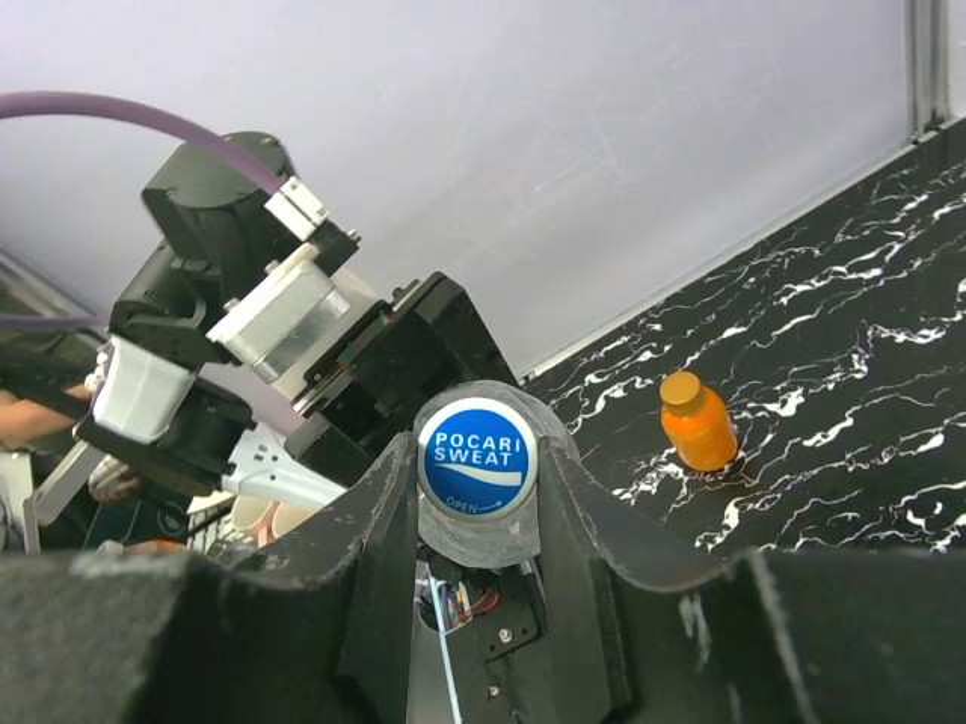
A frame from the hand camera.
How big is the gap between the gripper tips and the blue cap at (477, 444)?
Approximately 1.3 centimetres.
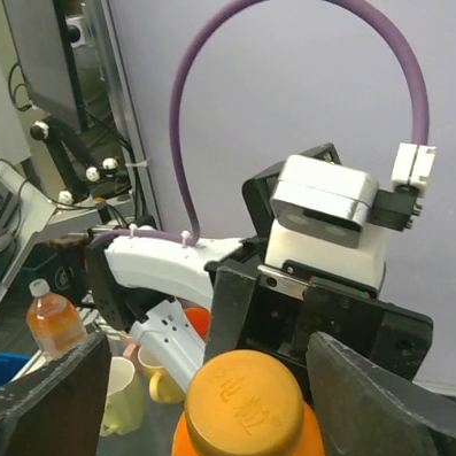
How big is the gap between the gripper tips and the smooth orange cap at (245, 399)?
Approximately 2.3 centimetres.
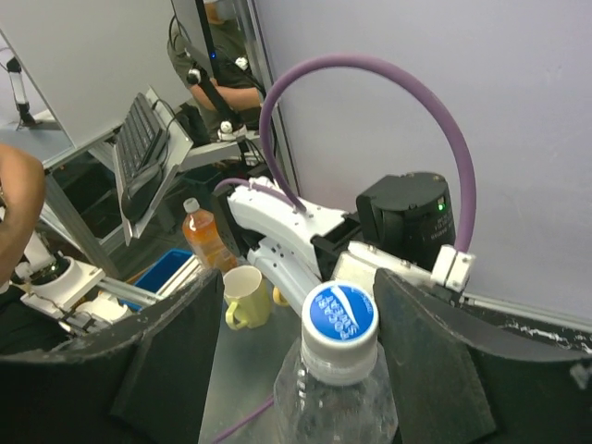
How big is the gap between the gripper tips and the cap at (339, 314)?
Approximately 2.5 centimetres.
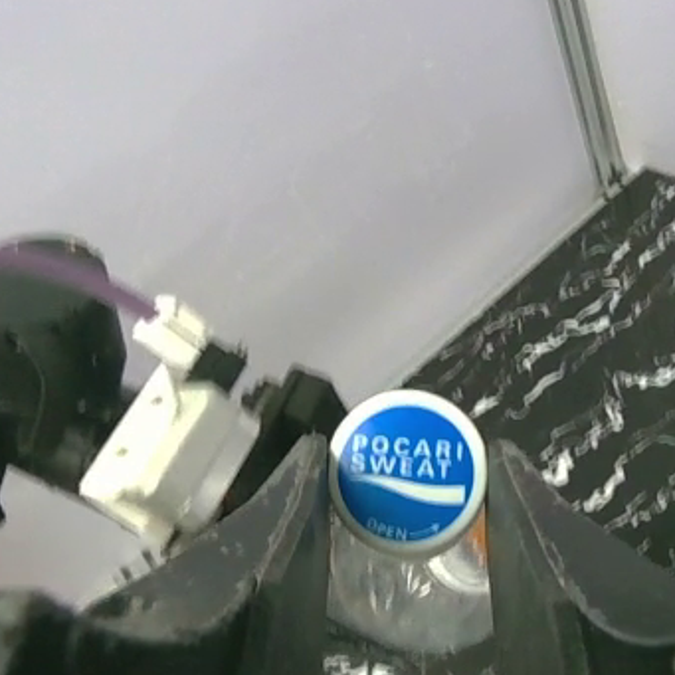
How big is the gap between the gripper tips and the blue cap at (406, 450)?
Approximately 1.3 centimetres.
